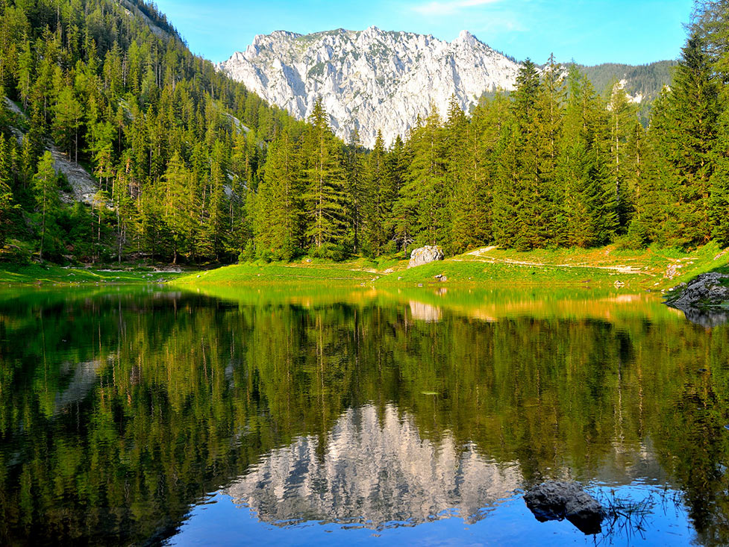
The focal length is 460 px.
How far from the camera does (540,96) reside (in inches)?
2811

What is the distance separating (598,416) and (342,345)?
10.5m

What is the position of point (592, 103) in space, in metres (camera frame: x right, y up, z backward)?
(33.79, 25.16, -68.36)

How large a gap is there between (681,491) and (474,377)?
6494mm

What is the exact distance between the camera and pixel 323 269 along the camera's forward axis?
6622cm

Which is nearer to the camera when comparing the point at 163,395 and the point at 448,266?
the point at 163,395

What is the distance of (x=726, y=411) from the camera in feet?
31.8

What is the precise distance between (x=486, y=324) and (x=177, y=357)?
14.0m

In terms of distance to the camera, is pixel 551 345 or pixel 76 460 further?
pixel 551 345

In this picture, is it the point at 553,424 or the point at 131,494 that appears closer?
the point at 131,494

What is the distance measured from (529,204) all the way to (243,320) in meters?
44.8

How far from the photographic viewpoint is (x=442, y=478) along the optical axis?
7122 millimetres

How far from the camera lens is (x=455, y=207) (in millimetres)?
69418

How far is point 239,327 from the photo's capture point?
23.1 meters

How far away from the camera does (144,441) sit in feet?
28.1

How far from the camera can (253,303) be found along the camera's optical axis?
3596cm

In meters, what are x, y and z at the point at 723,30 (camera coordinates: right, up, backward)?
(39.59, 26.74, -50.89)

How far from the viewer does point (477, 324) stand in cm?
2245

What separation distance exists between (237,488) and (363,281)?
2151 inches

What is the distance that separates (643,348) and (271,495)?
1462 cm

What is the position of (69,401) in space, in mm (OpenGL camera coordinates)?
(-7030, -3037, -11082)

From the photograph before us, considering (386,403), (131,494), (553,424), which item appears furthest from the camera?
(386,403)

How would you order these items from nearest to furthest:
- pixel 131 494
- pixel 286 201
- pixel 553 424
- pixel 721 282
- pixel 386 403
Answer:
pixel 131 494
pixel 553 424
pixel 386 403
pixel 721 282
pixel 286 201
